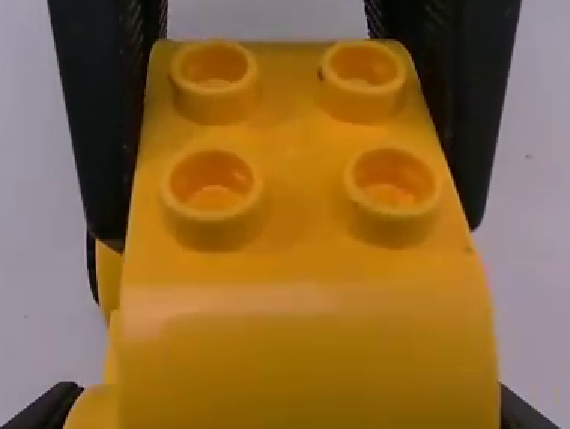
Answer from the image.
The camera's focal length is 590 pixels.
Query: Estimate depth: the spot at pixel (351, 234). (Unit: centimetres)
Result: 5.6 cm.
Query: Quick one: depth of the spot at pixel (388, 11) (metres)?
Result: 0.095 m.
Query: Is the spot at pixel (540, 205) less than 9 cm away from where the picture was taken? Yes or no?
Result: No.
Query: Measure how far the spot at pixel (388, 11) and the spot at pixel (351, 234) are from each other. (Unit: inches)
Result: 2.1 in.
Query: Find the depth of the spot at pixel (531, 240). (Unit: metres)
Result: 0.134 m.
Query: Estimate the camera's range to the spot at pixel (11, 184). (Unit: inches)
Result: 5.3 in.
